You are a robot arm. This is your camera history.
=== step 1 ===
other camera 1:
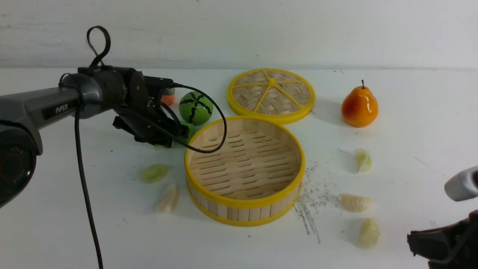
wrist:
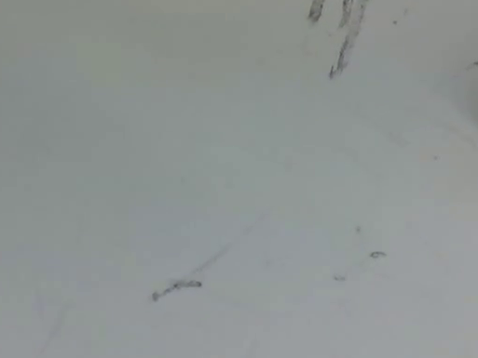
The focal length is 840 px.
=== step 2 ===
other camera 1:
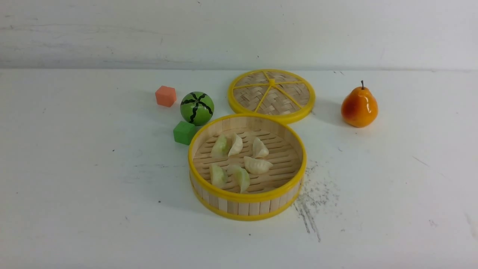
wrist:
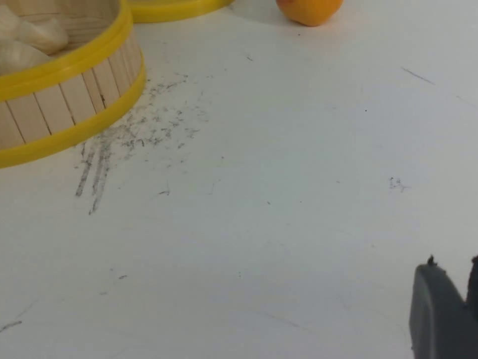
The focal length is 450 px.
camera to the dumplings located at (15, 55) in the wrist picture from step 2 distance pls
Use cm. 40.3 cm from the camera.
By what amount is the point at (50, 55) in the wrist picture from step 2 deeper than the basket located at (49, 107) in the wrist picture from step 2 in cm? 10.9 cm, approximately.
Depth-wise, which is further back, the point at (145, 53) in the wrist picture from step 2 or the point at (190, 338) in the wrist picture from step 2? The farther one is the point at (145, 53) in the wrist picture from step 2.
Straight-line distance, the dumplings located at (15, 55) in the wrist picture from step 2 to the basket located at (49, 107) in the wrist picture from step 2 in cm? About 10.1 cm.
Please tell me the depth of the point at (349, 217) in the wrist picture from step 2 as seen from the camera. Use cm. 28.3 cm.
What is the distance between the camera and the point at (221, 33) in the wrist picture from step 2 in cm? It's about 50.1 cm away.
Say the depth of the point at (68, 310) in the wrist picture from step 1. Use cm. It's roughly 27.2 cm from the lens.
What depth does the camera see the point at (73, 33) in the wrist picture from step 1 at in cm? 30.3 cm, roughly.
